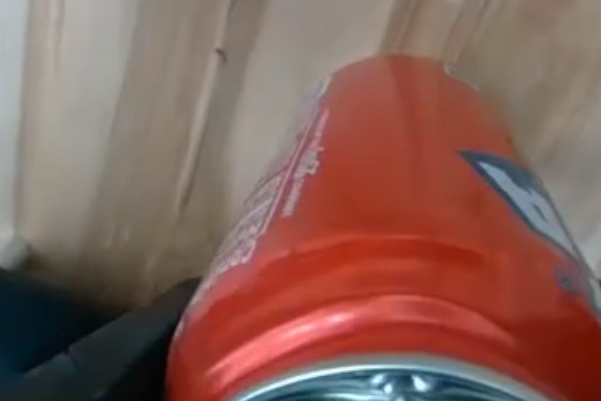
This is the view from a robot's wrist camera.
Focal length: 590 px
Question: Depth to the red aluminium beverage can, please.
Answer: 60 mm.

